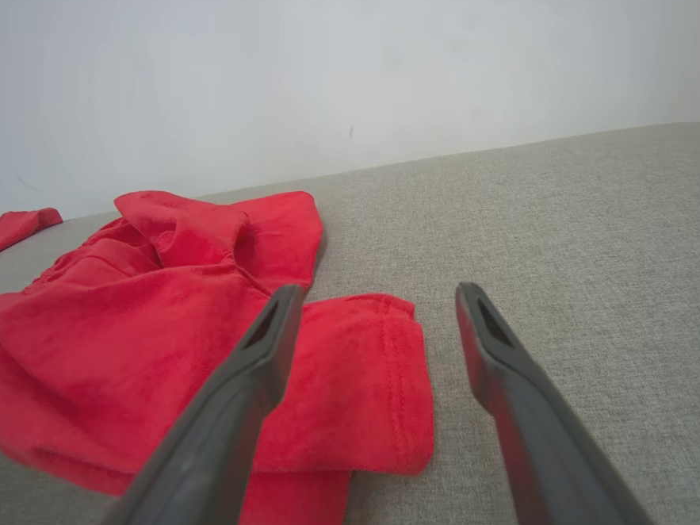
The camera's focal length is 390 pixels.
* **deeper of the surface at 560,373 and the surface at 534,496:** surface at 560,373
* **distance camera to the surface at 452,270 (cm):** 24.0
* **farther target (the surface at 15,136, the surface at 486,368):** surface at 15,136
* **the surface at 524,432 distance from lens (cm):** 6.6
